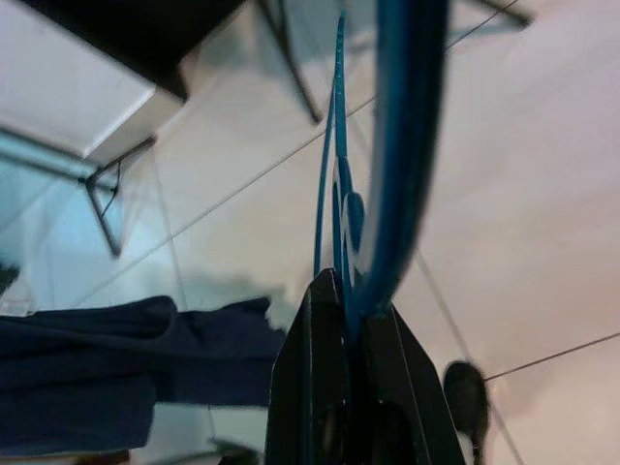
The estimated depth of point [357, 271] from the camera is 67 mm.
Between point [479, 406] and point [290, 383], the object deeper in the scene is point [479, 406].
The distance between the lens and point [226, 198] is 929 mm.
The depth of point [607, 345] is 504 mm.
Between point [517, 449] and point [357, 271], the distance is 624 mm.
From the camera's viewpoint, the farther of point [517, 449] and point [366, 373] is point [517, 449].
